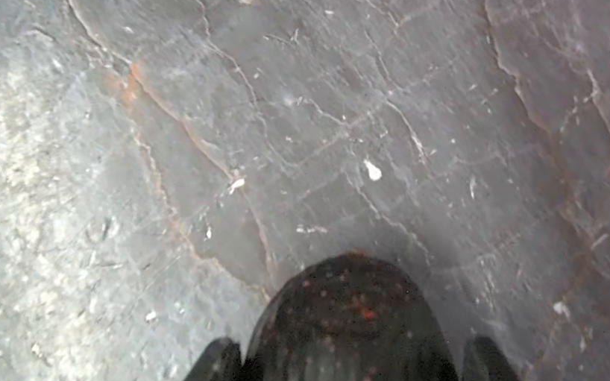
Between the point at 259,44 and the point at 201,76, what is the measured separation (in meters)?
0.02

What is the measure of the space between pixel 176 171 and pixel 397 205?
0.06 m

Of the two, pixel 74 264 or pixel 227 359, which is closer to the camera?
pixel 227 359

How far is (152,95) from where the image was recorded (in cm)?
13.1

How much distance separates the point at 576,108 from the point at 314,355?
96 millimetres

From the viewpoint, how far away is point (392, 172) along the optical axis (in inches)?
5.14

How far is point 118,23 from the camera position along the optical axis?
131 mm

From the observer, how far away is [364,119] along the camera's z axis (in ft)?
0.43

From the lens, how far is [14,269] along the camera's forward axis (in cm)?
13.1

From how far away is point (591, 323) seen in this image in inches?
5.11

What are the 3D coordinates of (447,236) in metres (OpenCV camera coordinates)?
(0.037, 0.010, 0.130)

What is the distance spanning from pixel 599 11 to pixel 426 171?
68 mm

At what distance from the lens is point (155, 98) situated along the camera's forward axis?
13.1 centimetres

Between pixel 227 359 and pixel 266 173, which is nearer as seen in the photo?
pixel 227 359

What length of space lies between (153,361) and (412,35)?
0.10m

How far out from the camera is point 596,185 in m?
0.13

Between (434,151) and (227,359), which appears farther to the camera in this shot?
(434,151)

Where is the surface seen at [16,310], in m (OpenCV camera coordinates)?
(-0.066, 0.024, 0.131)

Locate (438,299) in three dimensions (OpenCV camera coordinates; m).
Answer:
(0.034, 0.025, 0.130)

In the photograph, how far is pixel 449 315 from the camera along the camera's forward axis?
13.0 cm
